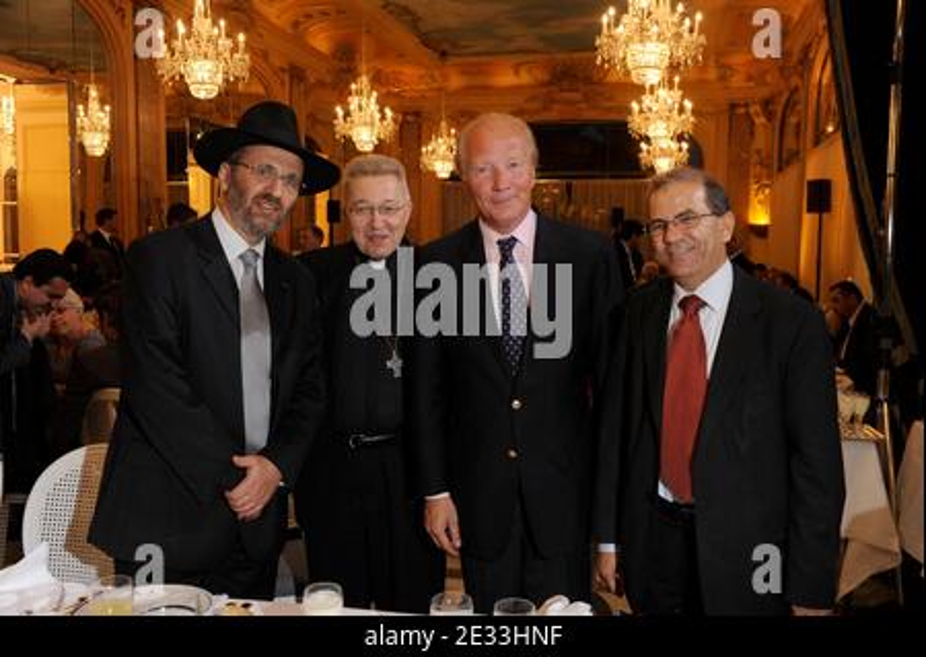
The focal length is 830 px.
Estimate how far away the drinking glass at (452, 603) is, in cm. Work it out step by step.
Edges: (430, 603), (473, 603)
Real size ≈ 8.1 cm
Apparent size = 473 - 430 = 43 px
Depth = focal length · real size / apparent size = 830 · 8.1 / 43 = 156.3 cm
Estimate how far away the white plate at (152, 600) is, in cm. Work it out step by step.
Edges: (86, 600), (213, 599)
Real size ≈ 25.0 cm
Apparent size = √((213 - 86)² + (600 - 599)²) = 127 px
Depth = focal length · real size / apparent size = 830 · 25.0 / 127 = 163.4 cm
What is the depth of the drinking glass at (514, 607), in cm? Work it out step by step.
Edges: (493, 606), (535, 606)
Real size ≈ 7.9 cm
Apparent size = 535 - 493 = 42 px
Depth = focal length · real size / apparent size = 830 · 7.9 / 42 = 156.1 cm
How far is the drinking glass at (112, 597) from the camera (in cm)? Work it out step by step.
Edges: (87, 604), (132, 604)
Real size ≈ 8.8 cm
Apparent size = 132 - 87 = 45 px
Depth = focal length · real size / apparent size = 830 · 8.8 / 45 = 162.3 cm
